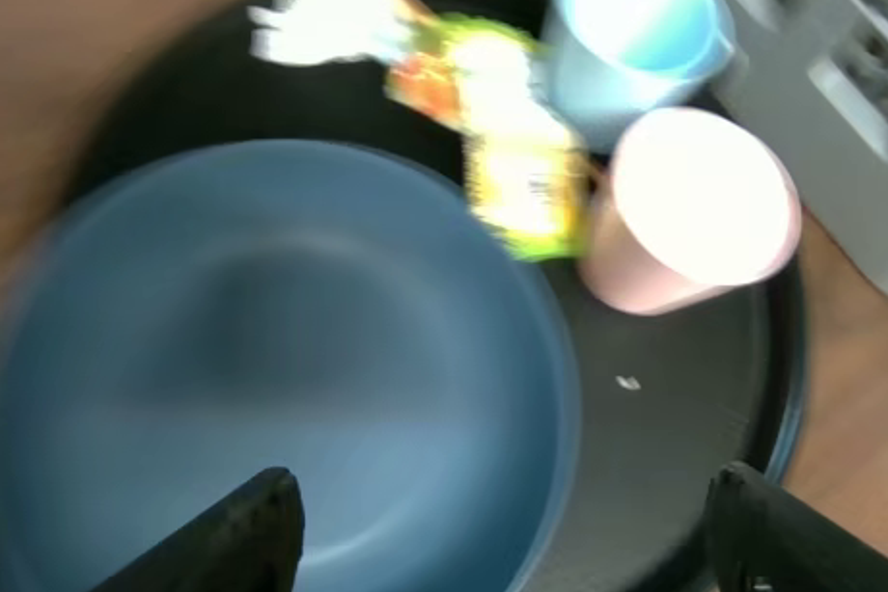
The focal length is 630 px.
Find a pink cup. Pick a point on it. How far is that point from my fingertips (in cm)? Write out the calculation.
Where the fingertips would meet: at (501, 497), depth ≈ 9.5 cm
Pink cup: at (697, 211), depth ≈ 25.3 cm
Ahead = object depth - fingertip depth = 25.3 - 9.5 = 15.8 cm
Right of the fingertips ≈ 7.8 cm
Down from the fingertips ≈ -6.0 cm
Distance = √(ahead² + right² + down²) = √(15.8² + 7.8² + (-6.0)²) = 18.6 cm
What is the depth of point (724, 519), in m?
0.09
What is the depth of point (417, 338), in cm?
28.4
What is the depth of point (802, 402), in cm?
31.4
